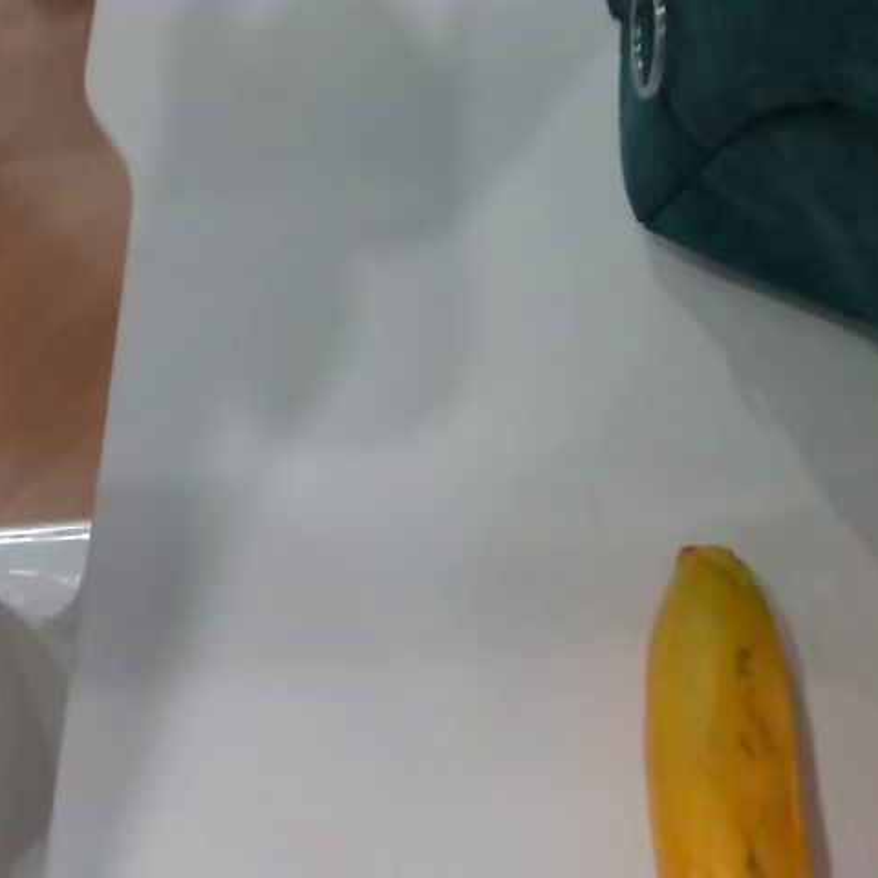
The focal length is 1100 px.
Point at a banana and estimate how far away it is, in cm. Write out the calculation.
Pixel: (721, 732)
Endpoints: (647, 723), (790, 708)
Apparent span = √((790 − 647)² + (723 − 708)²) = 144 px
Actual span ≈ 3.3 cm
Distance from the camera = focal length × actual span / apparent span = 1100 × 3.3 / 144 = 25.2 cm
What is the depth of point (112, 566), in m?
0.31
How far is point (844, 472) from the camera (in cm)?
29.8
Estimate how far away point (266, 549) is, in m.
0.31
